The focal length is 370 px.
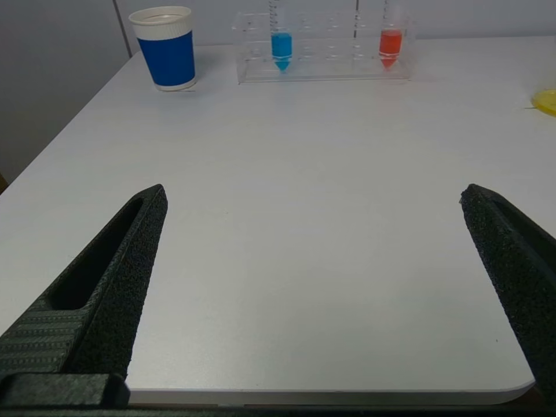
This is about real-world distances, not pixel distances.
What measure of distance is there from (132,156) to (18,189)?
0.109 meters

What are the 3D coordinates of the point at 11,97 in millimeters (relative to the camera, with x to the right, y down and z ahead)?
(-564, -236, 793)

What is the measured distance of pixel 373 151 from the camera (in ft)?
1.252

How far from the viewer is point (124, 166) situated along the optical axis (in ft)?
1.265

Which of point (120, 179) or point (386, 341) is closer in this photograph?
point (386, 341)

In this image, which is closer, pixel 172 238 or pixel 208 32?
pixel 172 238

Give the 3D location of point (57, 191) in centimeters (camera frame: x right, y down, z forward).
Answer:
(-21.0, -1.6, 35.8)

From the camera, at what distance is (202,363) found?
8.75 inches

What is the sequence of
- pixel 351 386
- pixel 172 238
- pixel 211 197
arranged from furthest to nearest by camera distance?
pixel 211 197 → pixel 172 238 → pixel 351 386

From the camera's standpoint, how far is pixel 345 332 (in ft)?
0.758

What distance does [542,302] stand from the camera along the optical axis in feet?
0.263

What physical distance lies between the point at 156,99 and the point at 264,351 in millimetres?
399

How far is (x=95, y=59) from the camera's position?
72.1 centimetres

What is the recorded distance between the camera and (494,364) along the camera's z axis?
0.210 m

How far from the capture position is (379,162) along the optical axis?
36.7 cm

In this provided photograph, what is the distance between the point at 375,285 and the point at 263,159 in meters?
0.182

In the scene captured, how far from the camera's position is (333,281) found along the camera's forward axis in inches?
10.29

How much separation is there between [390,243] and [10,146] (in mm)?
955

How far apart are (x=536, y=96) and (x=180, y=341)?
47.8cm

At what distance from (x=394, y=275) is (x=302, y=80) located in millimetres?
354

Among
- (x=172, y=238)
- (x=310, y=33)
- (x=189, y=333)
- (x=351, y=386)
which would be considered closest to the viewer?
(x=351, y=386)

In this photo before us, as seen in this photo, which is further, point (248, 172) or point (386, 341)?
point (248, 172)

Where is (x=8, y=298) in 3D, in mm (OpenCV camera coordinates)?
(-191, 64, 266)
